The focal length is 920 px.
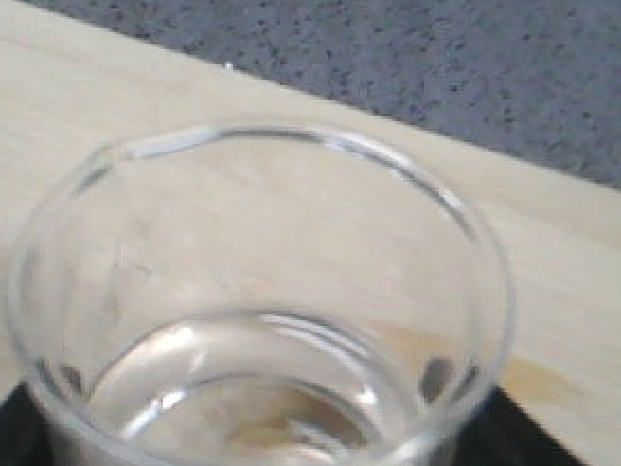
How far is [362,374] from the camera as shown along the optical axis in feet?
0.363

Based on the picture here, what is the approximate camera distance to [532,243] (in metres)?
0.190

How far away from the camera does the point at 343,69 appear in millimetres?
263

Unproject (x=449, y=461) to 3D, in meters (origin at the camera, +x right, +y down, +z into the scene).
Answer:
(0.015, 0.025, 0.106)

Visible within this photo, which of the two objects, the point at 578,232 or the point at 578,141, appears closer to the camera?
the point at 578,232

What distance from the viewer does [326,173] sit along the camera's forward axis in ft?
0.359

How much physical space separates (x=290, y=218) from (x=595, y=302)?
91 mm

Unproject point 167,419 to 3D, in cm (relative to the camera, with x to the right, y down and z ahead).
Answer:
(-1.6, 2.1, 10.6)

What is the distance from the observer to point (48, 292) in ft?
0.309

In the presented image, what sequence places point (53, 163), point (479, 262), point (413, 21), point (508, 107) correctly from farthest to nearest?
point (413, 21) → point (508, 107) → point (53, 163) → point (479, 262)

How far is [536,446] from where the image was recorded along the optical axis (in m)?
0.095

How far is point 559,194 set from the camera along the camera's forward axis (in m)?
0.201

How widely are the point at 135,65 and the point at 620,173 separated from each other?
4.87 inches

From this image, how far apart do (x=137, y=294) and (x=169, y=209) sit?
0.034 ft

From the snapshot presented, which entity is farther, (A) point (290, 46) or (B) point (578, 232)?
(A) point (290, 46)

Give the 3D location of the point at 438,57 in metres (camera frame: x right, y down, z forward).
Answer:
(0.037, -0.051, 0.269)

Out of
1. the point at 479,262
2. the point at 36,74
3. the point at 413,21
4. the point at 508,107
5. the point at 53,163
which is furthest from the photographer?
the point at 413,21

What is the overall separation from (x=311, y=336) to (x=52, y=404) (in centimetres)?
3.1

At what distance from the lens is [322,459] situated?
105mm

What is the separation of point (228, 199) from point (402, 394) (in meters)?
0.030

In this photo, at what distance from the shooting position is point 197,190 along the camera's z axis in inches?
4.10

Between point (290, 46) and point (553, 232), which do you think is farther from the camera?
point (290, 46)
